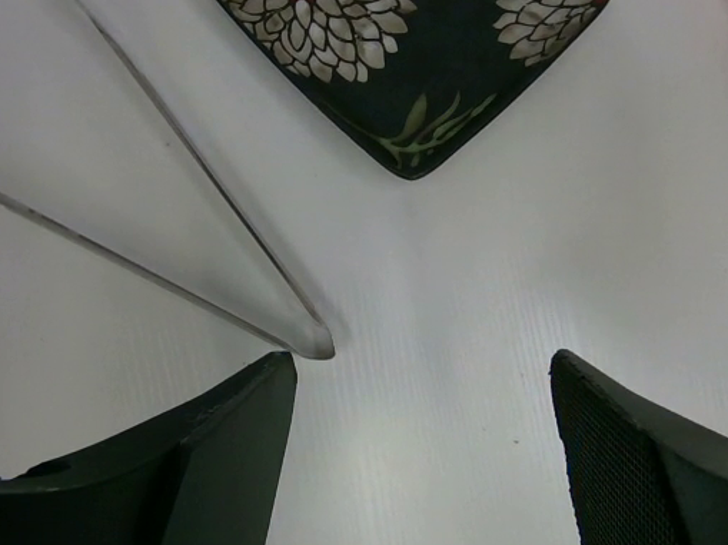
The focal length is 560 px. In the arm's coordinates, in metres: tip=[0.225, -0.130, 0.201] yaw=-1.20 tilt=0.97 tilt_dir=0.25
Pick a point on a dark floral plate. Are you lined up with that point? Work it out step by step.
Dark floral plate: pixel (412, 45)
Where the gripper would land, going straight down: (370, 352)
Error right in the picture ≈ 0.024 m
Error up in the picture ≈ 0.186 m
Picture right, in the arm's axes = (cos(yaw), sin(yaw)) = (cos(-1.20), sin(-1.20)) = (0.362, -0.932)
Picture up, in the arm's axes = (-sin(yaw), cos(yaw)) = (0.932, 0.362)
Move = error right × picture right + error up × picture up = 0.024 × (0.362, -0.932) + 0.186 × (0.932, 0.362) = (0.182, 0.045) m
New position = tip + move = (0.225, -0.130) + (0.182, 0.045) = (0.407, -0.085) m
Distance to move = √(0.182² + 0.045²) = 0.187 m
Lined up (within 0.02 m)? 0.187 ≥ 0.02, so no
